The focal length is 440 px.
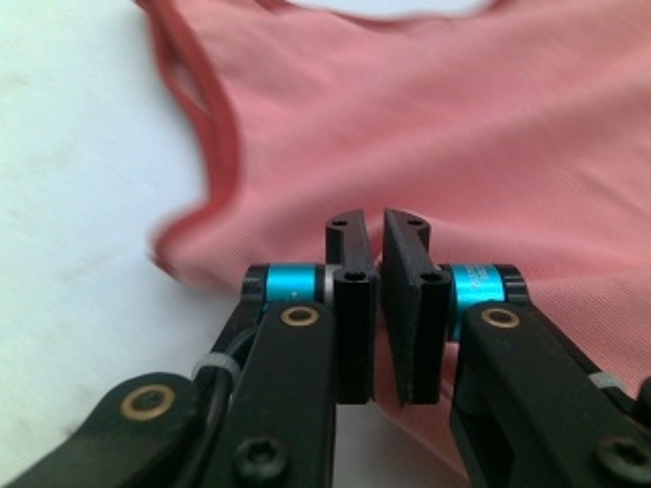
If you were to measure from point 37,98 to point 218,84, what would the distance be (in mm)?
78

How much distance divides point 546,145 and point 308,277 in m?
0.101

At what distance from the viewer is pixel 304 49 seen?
0.175 metres

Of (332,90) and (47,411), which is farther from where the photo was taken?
(332,90)

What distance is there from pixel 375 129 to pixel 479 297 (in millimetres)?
87

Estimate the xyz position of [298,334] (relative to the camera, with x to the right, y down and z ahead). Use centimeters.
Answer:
(-0.4, 1.4, 6.7)

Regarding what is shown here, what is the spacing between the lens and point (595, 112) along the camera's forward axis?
0.484ft

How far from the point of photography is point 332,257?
3.83 inches

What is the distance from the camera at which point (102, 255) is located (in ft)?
0.459

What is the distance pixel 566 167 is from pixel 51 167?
0.177 m

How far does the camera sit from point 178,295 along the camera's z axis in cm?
13.0

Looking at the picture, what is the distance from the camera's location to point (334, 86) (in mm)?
167

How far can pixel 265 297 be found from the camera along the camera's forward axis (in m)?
0.083

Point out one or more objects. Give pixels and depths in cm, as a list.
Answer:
- red-trimmed armhole (210, 123): 16.4 cm

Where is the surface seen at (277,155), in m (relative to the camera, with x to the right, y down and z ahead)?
(-0.016, -0.029, 0.146)

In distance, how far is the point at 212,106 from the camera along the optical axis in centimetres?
16.4

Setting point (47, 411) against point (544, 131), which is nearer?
point (47, 411)

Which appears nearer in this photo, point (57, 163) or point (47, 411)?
point (47, 411)
